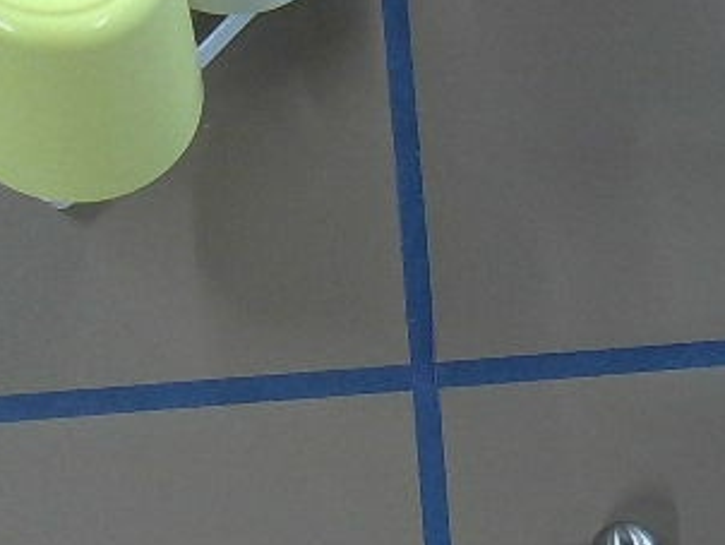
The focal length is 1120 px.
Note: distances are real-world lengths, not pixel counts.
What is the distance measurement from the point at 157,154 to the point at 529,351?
156mm

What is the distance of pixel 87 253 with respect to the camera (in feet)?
1.40

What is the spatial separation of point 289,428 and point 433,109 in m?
0.13

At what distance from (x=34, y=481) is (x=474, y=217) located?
18.8cm

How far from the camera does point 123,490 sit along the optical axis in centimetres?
41.2

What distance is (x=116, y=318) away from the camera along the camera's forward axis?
1.385 feet

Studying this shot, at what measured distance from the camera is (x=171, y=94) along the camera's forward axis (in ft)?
1.05

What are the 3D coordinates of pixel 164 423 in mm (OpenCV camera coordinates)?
(-72, 56, 415)

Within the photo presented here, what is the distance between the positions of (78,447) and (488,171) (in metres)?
0.18

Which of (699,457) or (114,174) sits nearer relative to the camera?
(114,174)

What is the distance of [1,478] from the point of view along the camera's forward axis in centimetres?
41.5

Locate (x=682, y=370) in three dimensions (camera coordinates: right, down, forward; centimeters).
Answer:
(12.0, 3.6, 40.8)

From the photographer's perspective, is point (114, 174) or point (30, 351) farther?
point (30, 351)

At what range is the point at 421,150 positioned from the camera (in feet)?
1.40

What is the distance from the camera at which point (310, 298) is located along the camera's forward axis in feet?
1.38

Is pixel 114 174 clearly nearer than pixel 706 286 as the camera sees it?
Yes

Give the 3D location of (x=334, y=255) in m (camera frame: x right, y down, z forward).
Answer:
(-0.010, -0.006, 0.422)

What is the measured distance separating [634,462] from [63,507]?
0.21 metres

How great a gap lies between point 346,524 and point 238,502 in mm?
40

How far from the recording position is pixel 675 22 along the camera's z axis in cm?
42.9

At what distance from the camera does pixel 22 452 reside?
0.42 meters
